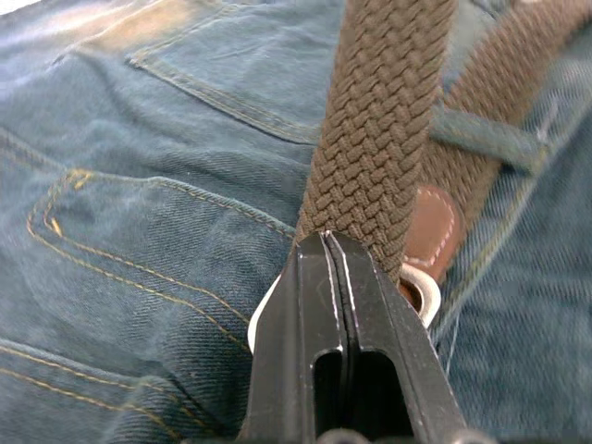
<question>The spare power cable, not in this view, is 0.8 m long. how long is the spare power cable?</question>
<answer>The spare power cable is 0.8 m long.</answer>
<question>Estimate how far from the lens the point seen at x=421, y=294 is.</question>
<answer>0.090 m</answer>
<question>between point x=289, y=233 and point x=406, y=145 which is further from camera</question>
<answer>Point x=289, y=233</answer>
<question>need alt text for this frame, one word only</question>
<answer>Denim</answer>
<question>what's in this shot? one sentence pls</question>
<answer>A dark gripper is up against a woven brown belt with a pale buckle, lying on blue denim.</answer>
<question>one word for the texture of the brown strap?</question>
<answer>Woven</answer>
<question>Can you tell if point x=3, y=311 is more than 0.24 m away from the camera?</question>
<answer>Nope</answer>
